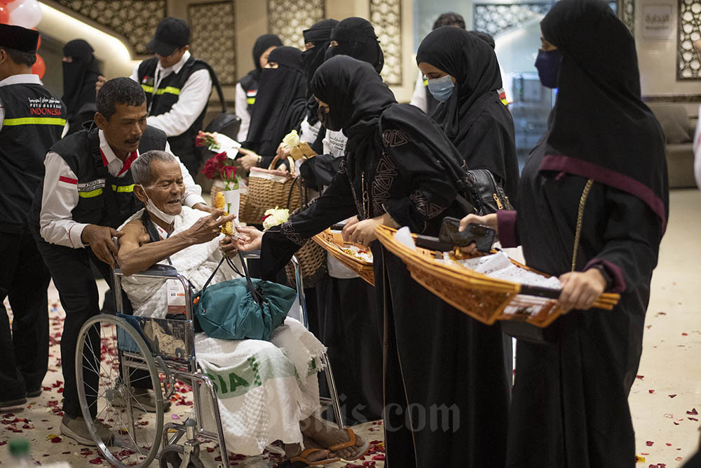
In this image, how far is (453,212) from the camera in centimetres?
240

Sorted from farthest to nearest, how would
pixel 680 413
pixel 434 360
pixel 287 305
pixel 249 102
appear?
pixel 249 102 > pixel 680 413 > pixel 287 305 > pixel 434 360

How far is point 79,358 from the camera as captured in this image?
3084mm

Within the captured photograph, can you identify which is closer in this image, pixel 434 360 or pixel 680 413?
pixel 434 360

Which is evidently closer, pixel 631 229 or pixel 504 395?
pixel 631 229

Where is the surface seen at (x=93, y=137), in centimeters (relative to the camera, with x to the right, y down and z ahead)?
(-108, -40, 314)

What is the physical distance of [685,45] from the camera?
33.1 ft

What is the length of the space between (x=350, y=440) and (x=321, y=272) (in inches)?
30.7

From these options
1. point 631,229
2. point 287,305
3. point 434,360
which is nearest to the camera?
point 631,229

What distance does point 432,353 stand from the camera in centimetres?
240

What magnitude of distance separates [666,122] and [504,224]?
29.9ft

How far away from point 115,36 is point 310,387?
9.00 m

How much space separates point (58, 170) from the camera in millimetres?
3080

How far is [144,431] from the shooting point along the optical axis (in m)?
3.48

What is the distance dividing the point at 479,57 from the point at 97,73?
174 inches

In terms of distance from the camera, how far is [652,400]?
3.62 metres

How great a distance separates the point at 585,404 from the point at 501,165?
1.09 metres

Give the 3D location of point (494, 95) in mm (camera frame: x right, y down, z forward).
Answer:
(569, -545, 2943)

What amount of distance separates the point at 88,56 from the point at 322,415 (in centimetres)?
419

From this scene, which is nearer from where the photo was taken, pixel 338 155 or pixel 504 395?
pixel 504 395

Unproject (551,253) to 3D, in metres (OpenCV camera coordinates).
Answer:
(0.53, 0.05, 1.97)

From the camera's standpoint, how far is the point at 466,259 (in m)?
2.13

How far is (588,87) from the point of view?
1832mm
